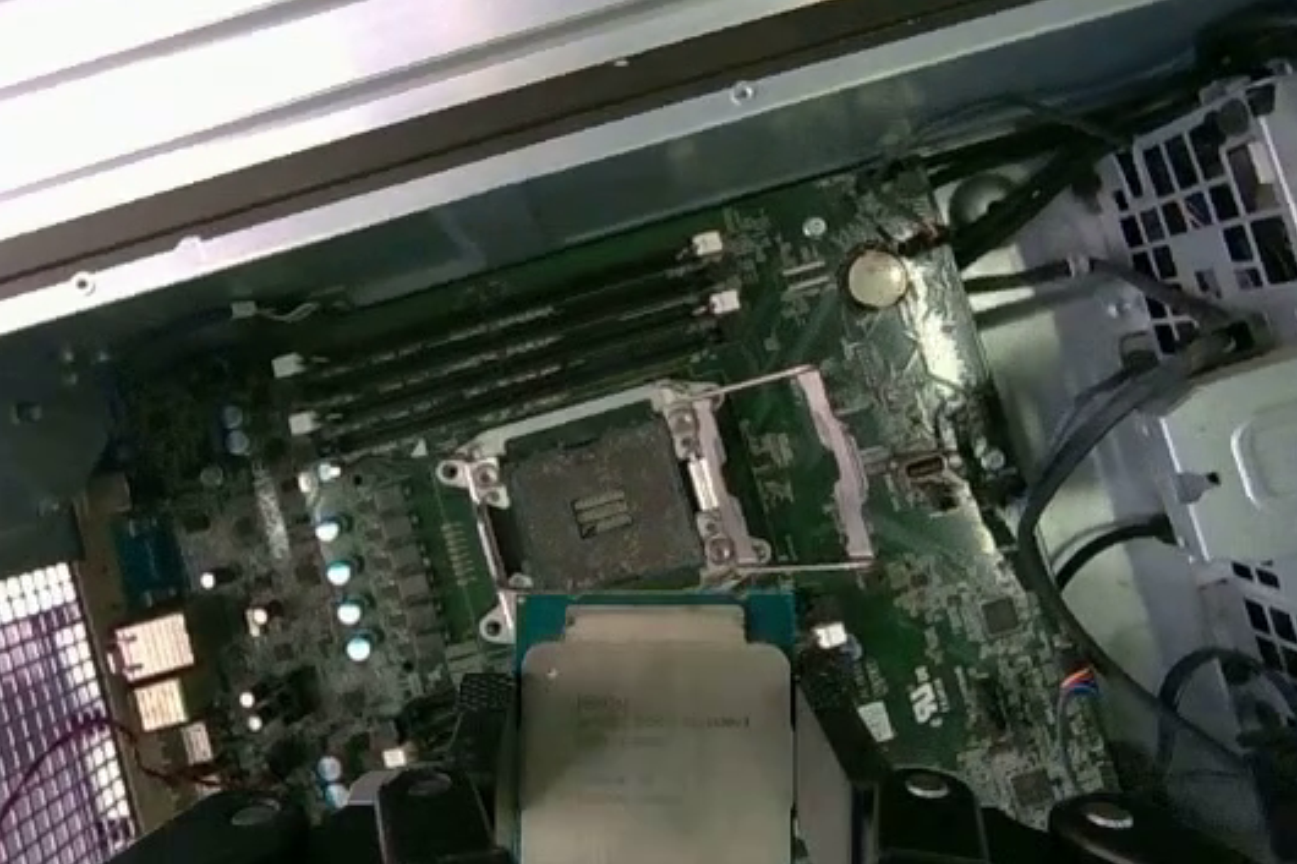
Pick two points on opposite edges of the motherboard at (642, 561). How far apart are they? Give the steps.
True size ≈ 28.5 cm
Edge pixels: (171, 662), (1016, 482)
Size in pixels = √((1016 - 171)² + (662 - 482)²) = 864 px
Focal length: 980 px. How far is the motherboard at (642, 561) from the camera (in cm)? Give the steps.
Depth = focal length × true size / size in pixels = 980 × 28.5 / 864 = 32.3 cm
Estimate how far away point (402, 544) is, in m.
0.33
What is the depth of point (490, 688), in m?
0.14
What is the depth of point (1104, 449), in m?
0.35
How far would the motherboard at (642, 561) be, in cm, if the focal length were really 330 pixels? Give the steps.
Depth = focal length × true size / size in pixels = 330 × 28.5 / 864 = 10.9 cm
